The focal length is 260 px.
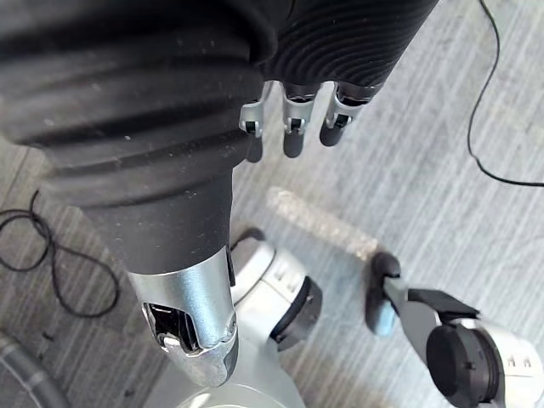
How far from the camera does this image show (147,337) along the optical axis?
1.897ft

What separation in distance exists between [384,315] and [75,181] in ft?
2.277

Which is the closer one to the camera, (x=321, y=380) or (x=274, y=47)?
(x=274, y=47)

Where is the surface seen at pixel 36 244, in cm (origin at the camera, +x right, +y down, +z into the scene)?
(-49.3, 6.8, 55.3)

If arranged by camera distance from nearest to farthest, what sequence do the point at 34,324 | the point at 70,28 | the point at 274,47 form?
the point at 70,28 → the point at 274,47 → the point at 34,324

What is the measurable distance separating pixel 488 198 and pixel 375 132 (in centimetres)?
32.6

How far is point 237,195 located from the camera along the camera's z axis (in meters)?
0.580

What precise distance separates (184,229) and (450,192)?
0.724 m

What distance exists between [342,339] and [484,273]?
386 mm

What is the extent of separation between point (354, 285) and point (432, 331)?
0.753ft

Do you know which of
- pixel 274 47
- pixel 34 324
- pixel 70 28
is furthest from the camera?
pixel 34 324

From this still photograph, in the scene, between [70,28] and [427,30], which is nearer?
[70,28]

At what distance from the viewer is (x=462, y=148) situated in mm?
614

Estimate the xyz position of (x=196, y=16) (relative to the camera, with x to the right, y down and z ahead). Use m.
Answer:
(-0.012, -0.033, 0.044)

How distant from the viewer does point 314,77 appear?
0.350ft

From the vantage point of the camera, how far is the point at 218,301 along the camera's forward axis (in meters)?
0.084

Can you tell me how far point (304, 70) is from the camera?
0.328ft

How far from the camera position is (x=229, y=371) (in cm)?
11.0

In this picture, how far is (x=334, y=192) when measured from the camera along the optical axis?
1.959 feet

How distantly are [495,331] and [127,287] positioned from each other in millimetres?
653

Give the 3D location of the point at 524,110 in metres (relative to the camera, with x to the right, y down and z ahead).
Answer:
(0.634, -0.251, 0.621)

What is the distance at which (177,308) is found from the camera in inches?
3.11

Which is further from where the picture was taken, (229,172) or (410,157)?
(410,157)
